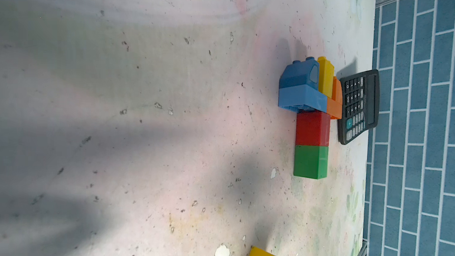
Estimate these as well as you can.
Let me know whether the small green brick near [310, 161] exceeds 10 centimeters in width. Write 1 for yes and 0 for no. Answer: 0
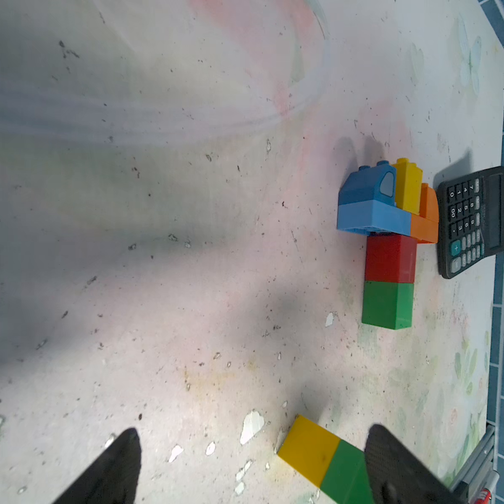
Let me know whether the yellow brick near [309, 447] exceeds 2 centimeters in width. Write 1 for yes and 0 for no. Answer: 1
